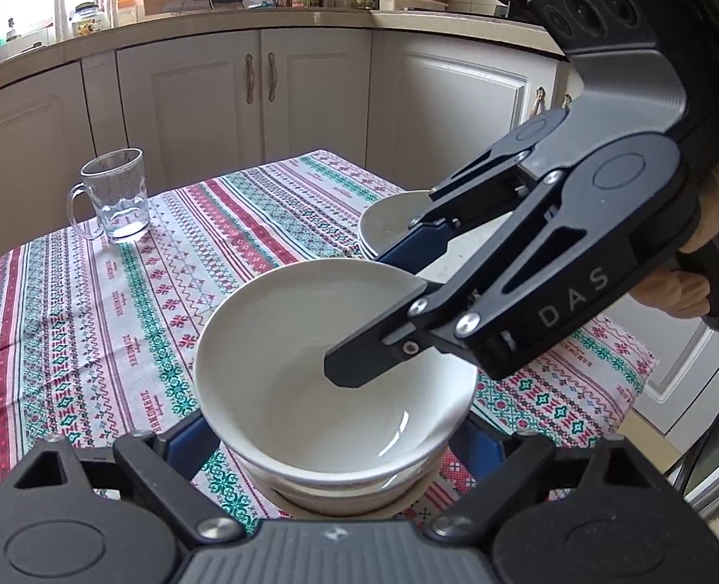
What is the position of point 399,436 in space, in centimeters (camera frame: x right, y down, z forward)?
(1.7, 6.2, 16.3)

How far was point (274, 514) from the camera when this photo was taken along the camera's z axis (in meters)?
0.201

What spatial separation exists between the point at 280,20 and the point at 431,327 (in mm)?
1068

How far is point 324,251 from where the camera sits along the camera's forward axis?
1.364 ft

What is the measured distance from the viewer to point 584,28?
4.35 inches

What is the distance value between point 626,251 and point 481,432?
6.9cm

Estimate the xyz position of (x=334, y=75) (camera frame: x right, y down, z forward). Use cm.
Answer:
(-6.7, -66.1, 109.2)

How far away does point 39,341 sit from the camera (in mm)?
291

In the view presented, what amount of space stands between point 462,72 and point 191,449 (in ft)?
3.396

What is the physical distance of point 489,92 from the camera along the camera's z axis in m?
0.852

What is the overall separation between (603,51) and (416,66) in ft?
3.443

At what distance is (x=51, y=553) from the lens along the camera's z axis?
3.7 cm

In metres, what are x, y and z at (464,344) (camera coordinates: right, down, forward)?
(0.026, 0.013, 0.096)

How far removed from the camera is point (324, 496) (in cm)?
12.1

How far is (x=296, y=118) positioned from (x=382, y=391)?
1.096 metres

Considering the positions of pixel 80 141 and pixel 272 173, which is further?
pixel 80 141

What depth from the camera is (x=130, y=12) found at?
3.102 feet

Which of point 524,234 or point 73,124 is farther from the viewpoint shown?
point 73,124

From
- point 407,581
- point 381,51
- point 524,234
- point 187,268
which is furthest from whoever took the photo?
point 381,51

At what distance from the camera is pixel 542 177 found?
0.415 ft

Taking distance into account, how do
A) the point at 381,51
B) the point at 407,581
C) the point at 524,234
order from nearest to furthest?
the point at 407,581, the point at 524,234, the point at 381,51

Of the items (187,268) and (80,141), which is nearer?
(187,268)

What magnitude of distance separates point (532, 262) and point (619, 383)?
0.271 meters
